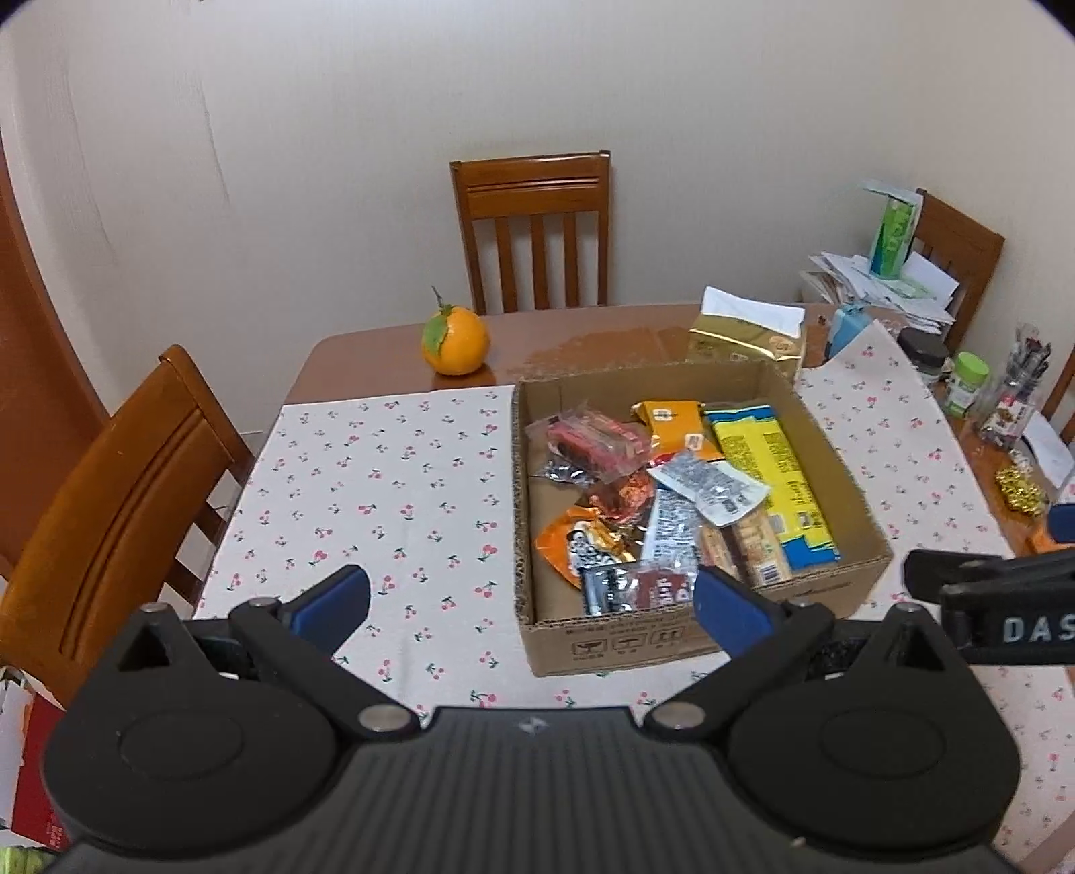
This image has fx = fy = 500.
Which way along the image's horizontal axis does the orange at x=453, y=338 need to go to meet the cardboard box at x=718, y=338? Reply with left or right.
Right.
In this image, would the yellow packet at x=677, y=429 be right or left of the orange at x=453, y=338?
Right.
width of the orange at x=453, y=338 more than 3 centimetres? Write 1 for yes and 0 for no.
1
